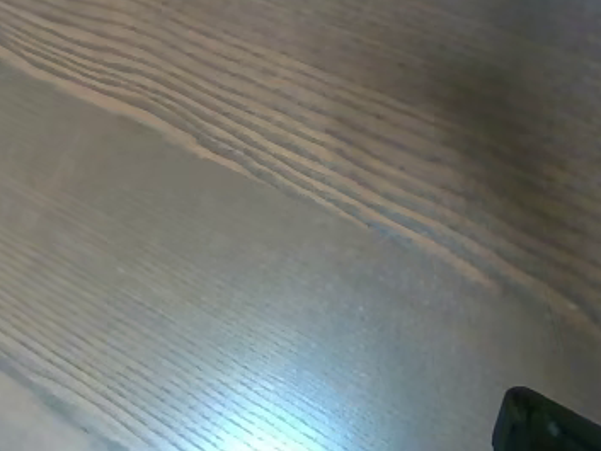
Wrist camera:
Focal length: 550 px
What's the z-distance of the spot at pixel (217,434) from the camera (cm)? about 33.5 cm
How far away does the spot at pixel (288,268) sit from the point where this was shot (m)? about 0.344 m
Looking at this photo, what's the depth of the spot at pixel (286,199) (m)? about 0.349 m
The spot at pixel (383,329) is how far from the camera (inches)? about 13.2 in
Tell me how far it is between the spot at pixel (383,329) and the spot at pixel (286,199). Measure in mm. about 97 mm
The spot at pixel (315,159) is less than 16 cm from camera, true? nope
